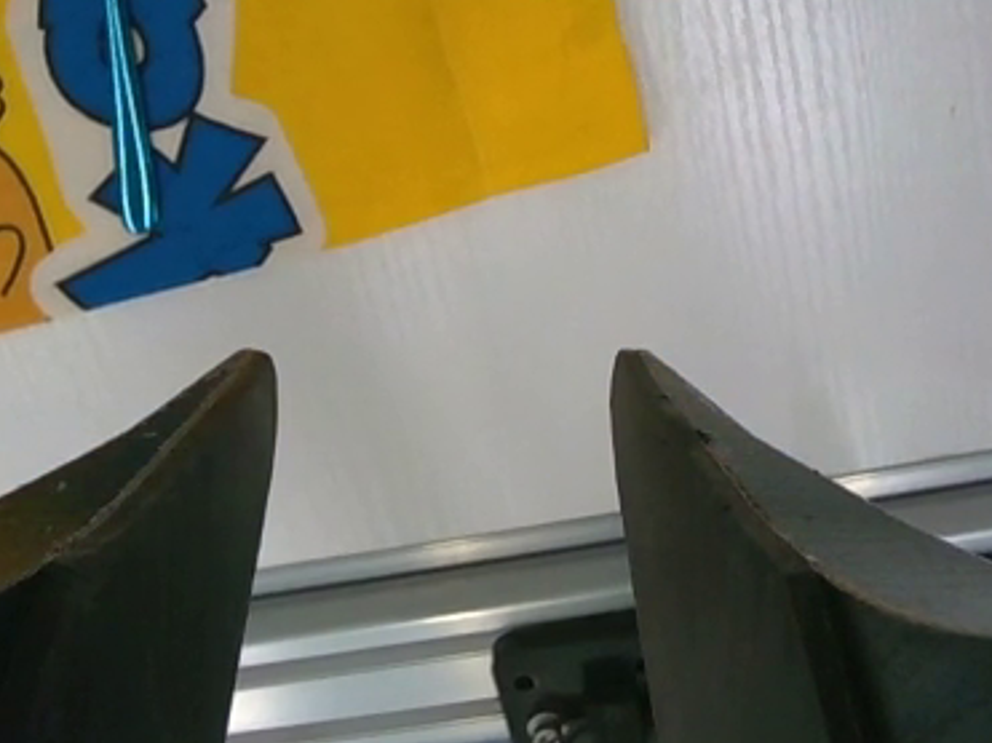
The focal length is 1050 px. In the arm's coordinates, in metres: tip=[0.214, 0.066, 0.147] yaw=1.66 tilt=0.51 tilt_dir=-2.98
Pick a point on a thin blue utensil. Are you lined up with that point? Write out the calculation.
Thin blue utensil: pixel (140, 209)
Where the gripper would land: (466, 120)
Error right in the picture ≈ -0.089 m
Error up in the picture ≈ -0.027 m
Picture right, in the arm's axes = (cos(yaw), sin(yaw)) = (cos(1.66), sin(1.66)) = (-0.089, 0.996)
Picture up, in the arm's axes = (-sin(yaw), cos(yaw)) = (-0.996, -0.089)
Move = error right × picture right + error up × picture up = -0.089 × (-0.089, 0.996) + (-0.027) × (-0.996, -0.089) = (0.035, -0.086) m
New position = tip + move = (0.214, 0.066) + (0.035, -0.086) = (0.249, -0.020) m
Distance to move = √(0.035² + (-0.086)²) = 0.093 m
Lined up (within 0.02 m)? 0.093 ≥ 0.02, so no
